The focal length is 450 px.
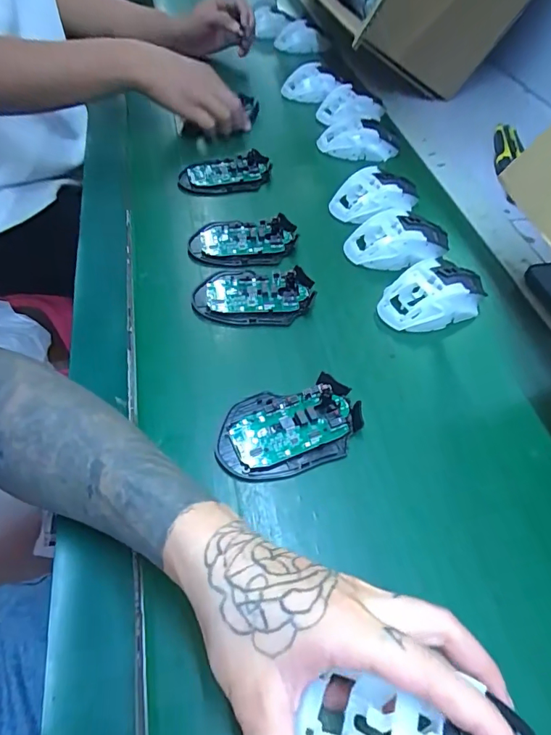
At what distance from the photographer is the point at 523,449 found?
14.57 inches

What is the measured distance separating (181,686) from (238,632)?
4.48 inches

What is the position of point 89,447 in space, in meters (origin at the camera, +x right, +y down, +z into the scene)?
(-0.112, 0.048, 0.272)

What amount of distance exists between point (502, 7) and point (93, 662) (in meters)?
1.02

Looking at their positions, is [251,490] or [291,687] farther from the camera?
[251,490]

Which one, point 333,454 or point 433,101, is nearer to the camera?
point 333,454

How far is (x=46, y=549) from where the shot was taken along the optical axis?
0.74 m

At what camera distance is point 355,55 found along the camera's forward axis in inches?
22.70

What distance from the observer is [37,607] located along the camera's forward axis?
0.42 metres

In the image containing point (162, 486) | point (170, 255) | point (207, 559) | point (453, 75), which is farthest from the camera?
point (453, 75)

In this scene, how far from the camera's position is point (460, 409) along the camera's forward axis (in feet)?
1.32

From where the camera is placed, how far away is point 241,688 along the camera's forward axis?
7.60 inches

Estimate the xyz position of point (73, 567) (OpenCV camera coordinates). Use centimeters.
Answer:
(-13.0, 12.8, 29.1)

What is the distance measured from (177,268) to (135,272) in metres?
0.04

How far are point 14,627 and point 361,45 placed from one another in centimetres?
73.2

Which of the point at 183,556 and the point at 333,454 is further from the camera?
the point at 333,454

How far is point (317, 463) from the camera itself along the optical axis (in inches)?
13.73

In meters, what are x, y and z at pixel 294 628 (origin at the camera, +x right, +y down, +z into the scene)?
(0.008, 0.112, 0.195)

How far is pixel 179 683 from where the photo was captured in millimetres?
275

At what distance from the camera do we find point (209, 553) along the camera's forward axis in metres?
0.23

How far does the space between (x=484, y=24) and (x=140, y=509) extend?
926 millimetres

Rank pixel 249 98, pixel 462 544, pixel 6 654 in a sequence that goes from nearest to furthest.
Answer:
pixel 462 544, pixel 6 654, pixel 249 98

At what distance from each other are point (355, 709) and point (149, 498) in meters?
0.14
